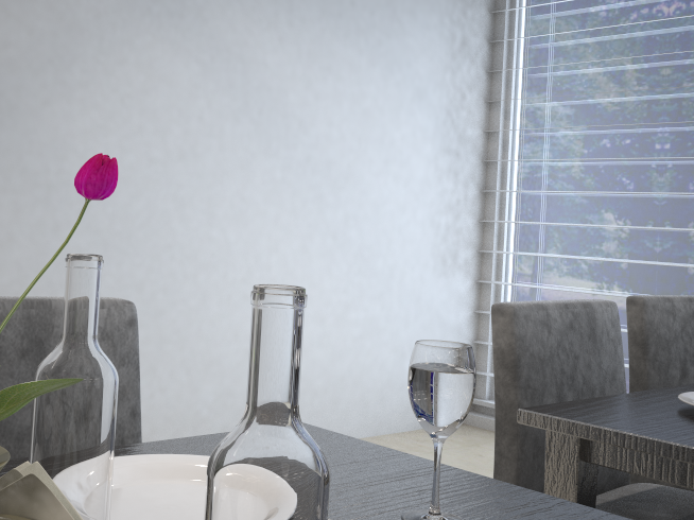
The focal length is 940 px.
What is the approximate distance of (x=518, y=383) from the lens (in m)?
1.44

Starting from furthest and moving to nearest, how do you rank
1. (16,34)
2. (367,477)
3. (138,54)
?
(138,54), (16,34), (367,477)

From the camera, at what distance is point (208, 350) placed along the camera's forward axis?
336 centimetres

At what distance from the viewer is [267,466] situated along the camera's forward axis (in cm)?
38

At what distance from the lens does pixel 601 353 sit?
1.64 meters

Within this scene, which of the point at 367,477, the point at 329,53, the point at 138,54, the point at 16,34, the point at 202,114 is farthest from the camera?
the point at 329,53

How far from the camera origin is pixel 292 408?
391 millimetres

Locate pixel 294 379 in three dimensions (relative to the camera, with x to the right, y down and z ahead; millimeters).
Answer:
(-22, 49, 390)

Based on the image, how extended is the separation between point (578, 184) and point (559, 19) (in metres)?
0.76

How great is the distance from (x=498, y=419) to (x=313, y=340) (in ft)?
7.52

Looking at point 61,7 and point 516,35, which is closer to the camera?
point 61,7

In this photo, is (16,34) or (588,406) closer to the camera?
(588,406)

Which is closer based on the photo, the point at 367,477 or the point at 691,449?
the point at 367,477

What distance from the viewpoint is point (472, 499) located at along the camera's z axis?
0.83m

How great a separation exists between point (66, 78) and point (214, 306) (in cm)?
97

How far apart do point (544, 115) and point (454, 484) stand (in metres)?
3.63

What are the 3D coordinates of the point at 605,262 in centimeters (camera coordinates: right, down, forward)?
(110, 1, 409)

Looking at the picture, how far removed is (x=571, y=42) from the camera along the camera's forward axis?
4.21 metres

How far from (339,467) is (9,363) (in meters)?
0.38

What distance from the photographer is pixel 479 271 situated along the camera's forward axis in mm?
4442

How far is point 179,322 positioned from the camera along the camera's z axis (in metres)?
3.26

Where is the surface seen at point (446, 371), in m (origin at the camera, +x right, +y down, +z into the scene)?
(0.08, 0.08, 0.73)

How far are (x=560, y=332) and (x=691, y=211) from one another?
2.53m
